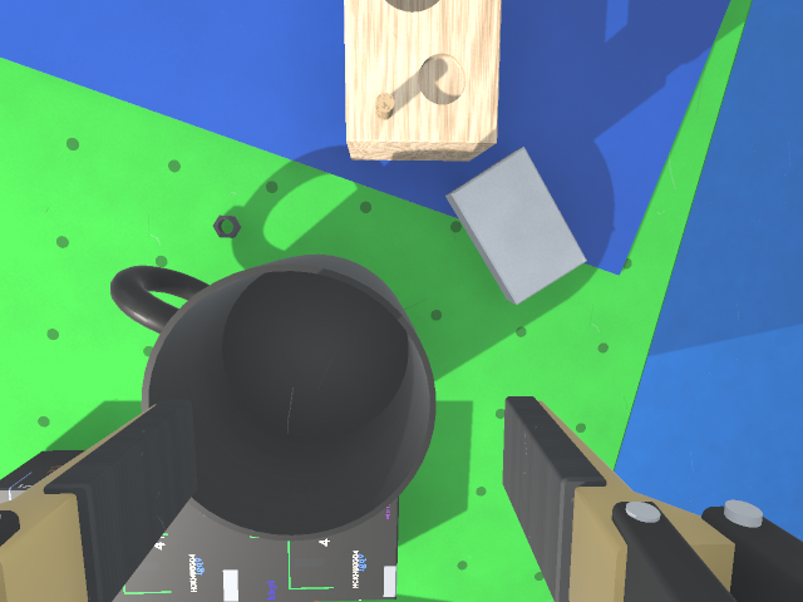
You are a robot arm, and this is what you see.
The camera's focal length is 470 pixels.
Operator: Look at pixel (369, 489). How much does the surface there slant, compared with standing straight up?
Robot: 1°
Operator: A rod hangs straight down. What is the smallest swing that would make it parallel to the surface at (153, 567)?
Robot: 90°
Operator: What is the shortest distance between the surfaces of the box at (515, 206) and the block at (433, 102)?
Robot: 7 mm
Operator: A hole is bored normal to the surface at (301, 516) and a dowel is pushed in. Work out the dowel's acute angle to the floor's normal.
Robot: 89°
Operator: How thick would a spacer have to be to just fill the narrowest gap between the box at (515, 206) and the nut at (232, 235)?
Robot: 93 mm
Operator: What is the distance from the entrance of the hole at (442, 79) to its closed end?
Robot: 4 mm
